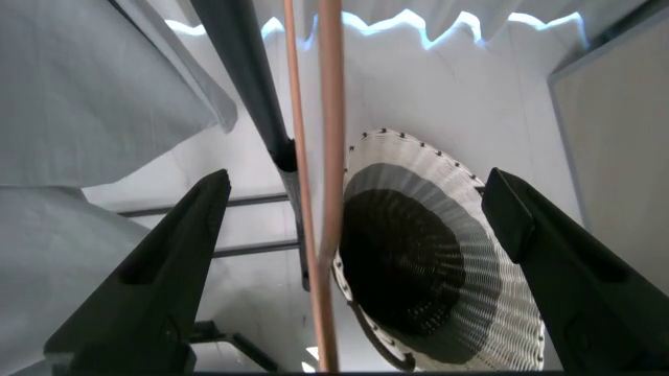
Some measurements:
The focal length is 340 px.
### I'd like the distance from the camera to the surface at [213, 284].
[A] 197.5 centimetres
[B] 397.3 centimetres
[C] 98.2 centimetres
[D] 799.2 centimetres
C

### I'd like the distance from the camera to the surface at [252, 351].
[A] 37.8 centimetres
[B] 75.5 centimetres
B

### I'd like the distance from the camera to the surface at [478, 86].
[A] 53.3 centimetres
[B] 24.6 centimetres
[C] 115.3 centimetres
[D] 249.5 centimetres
C

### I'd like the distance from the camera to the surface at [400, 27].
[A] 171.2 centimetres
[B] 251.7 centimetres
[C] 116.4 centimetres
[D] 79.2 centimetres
C

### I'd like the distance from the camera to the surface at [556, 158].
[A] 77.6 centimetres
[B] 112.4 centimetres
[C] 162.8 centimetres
B

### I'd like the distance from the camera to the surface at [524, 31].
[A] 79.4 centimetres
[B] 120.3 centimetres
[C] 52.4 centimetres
B

